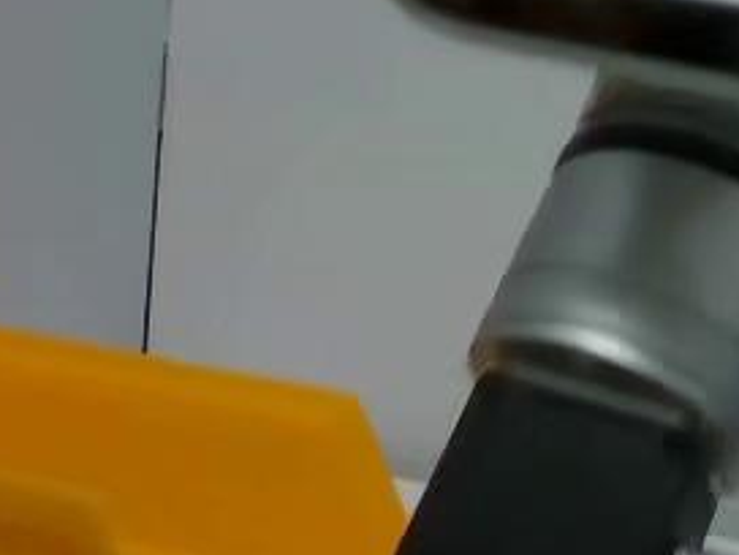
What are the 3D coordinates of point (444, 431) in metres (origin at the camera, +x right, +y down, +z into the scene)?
(0.040, 0.082, 0.897)

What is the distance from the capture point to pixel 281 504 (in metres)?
0.519

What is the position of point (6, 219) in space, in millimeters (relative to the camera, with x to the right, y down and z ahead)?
(-174, -28, 794)

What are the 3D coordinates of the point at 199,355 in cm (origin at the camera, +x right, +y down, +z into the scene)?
(-9.6, 4.4, 93.6)

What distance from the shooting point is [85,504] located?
0.392m

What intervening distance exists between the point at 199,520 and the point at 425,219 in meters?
0.380

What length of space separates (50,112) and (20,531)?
44.8 centimetres

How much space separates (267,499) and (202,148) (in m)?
0.428

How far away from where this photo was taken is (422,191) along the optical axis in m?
0.885

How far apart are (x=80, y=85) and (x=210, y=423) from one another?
14.28 inches

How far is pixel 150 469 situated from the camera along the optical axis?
53.8 centimetres

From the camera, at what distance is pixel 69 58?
0.832 meters

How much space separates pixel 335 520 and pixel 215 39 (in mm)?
455

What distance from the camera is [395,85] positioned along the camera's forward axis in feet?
2.896

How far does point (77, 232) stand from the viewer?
33.96 inches

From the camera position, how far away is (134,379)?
53.8cm

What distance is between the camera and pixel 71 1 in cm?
82.7

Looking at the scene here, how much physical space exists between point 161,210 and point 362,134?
12.7 centimetres
